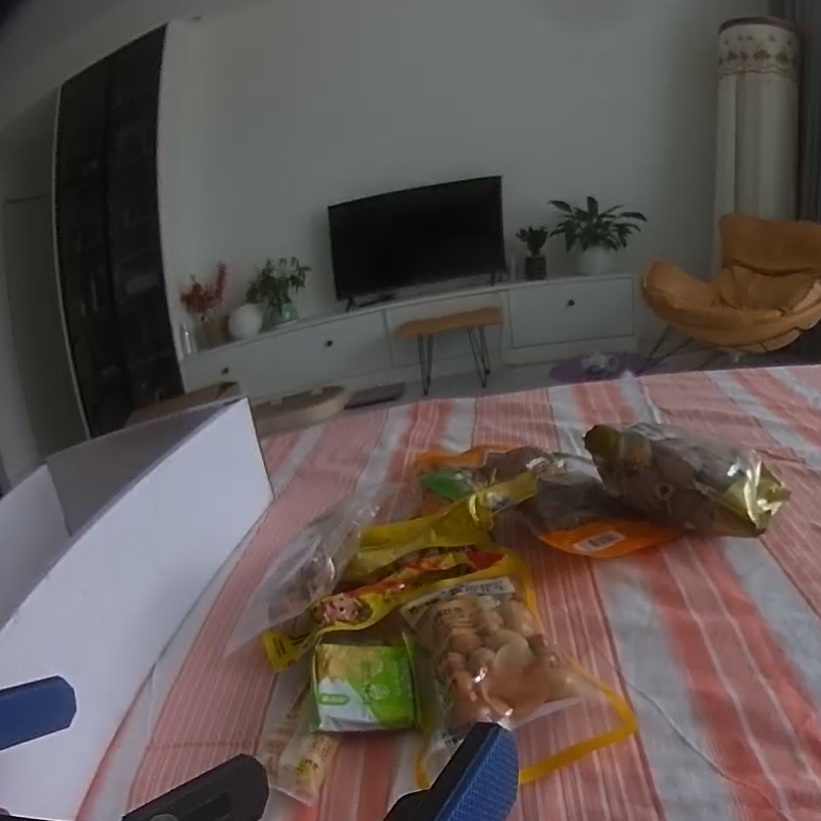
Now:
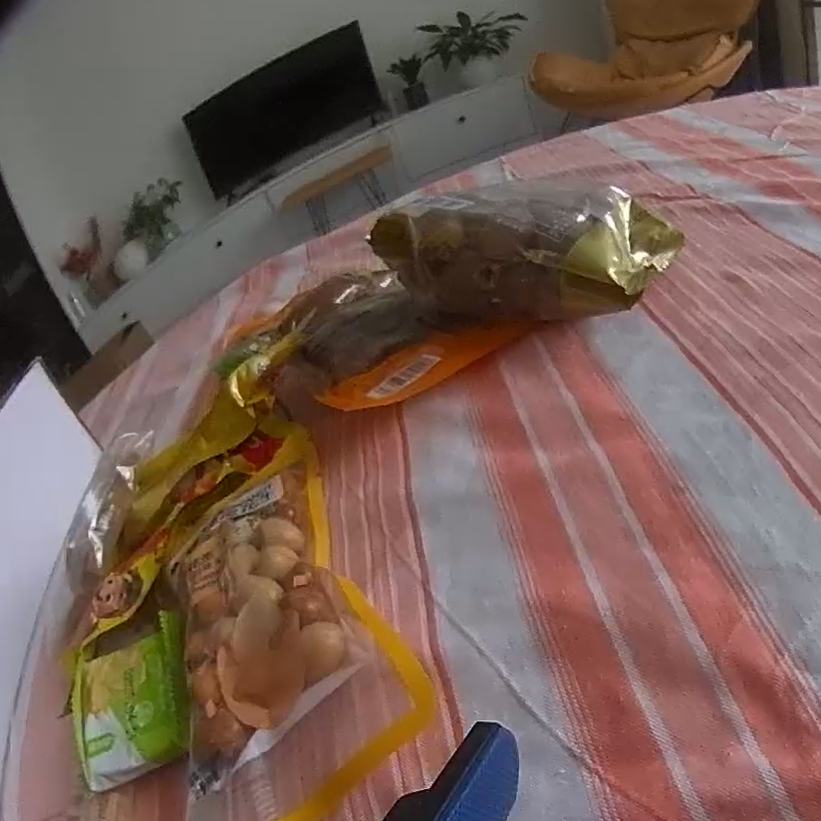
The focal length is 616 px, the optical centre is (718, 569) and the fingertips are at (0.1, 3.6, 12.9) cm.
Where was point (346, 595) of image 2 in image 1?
[567, 660]
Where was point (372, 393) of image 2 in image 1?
[576, 546]
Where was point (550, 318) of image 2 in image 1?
[695, 529]
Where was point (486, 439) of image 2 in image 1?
[656, 598]
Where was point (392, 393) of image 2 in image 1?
[591, 550]
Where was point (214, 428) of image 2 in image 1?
[447, 528]
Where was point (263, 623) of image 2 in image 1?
[518, 659]
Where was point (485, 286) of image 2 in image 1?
[661, 497]
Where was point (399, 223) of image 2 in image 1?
[609, 435]
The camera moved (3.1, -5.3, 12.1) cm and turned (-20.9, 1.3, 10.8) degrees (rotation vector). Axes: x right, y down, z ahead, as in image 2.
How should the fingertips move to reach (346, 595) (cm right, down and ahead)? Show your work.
Match in image 1: (567, 660)
Lens distortion: too large to triangulate
Depth ≈ 15.4 cm
Right of the camera ≈ -10.7 cm
Down from the camera ≈ 0.8 cm
From the fingertips = (right, down, depth) − fingertips = (-10.7, 0.8, 15.4) − (0.1, 3.6, 12.9) = (-10.8, -2.8, 2.5) cm
Would the fingertips close on that exact spot? no
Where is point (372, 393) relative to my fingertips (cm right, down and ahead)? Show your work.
Match in image 1: (576, 546)
Lens distortion: too large to triangulate
Depth ≈ 20.6 cm
Right of the camera ≈ -13.5 cm
Down from the camera ≈ -6.9 cm
From the fingertips = (right, down, depth) − fingertips = (-13.5, -6.9, 20.6) − (0.1, 3.6, 12.9) = (-13.6, -10.5, 7.7) cm
Would the fingertips close on that exact spot? no
